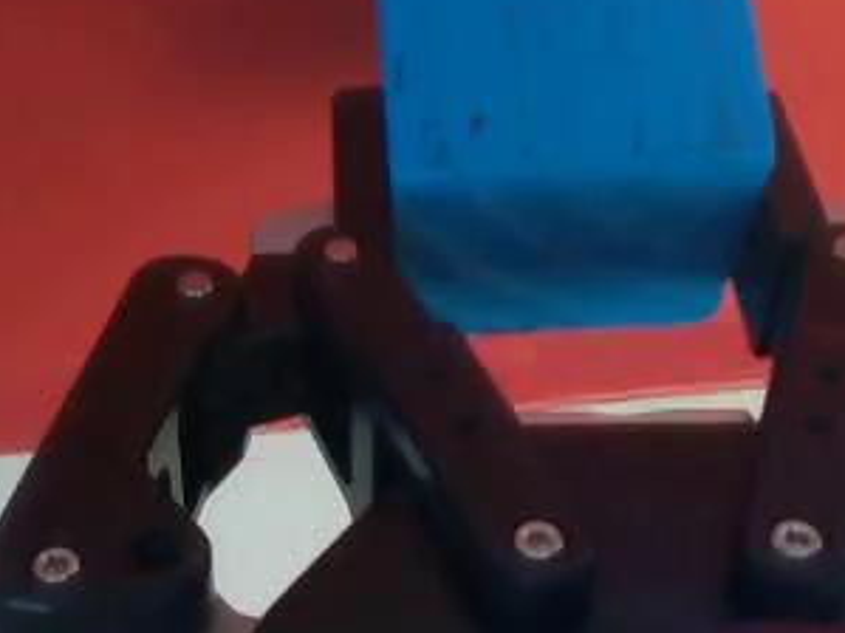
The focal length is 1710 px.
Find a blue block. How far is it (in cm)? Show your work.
Position in the image: (577, 100)
Opposite edges: (388, 107), (763, 82)
Size in the image = sqrt((763 - 388)**2 + (107 - 82)**2) = 376 px
True size ~ 4.5 cm
Depth = focal length * true size / size in the image = 1710 * 4.5 / 376 = 20.5 cm
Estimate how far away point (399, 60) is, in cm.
21.7
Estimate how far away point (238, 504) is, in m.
0.424
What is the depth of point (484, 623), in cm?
14.2
